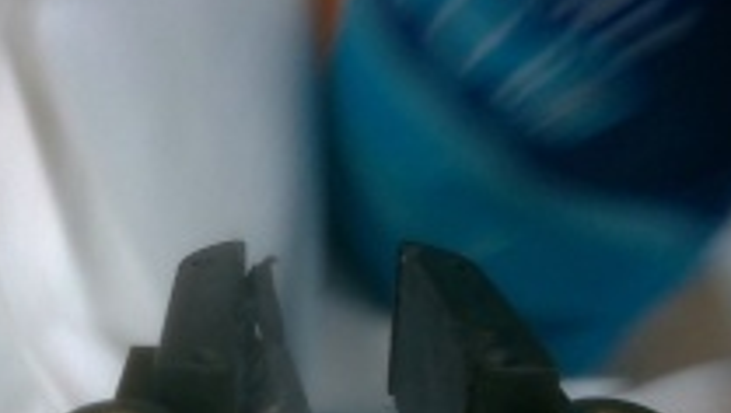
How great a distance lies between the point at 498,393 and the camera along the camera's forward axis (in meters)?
0.076

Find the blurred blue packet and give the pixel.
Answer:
(561, 43)

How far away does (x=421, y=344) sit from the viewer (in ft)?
0.303

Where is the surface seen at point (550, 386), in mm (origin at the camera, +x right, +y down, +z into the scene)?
(18, 18, 77)

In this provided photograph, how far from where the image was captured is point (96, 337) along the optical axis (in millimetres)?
165

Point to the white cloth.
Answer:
(89, 96)

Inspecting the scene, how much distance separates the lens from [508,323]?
85 mm

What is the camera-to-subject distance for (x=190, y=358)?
0.243ft

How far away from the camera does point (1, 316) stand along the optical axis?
171 millimetres

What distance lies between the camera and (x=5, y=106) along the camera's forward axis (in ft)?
0.591

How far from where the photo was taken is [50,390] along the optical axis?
165 mm
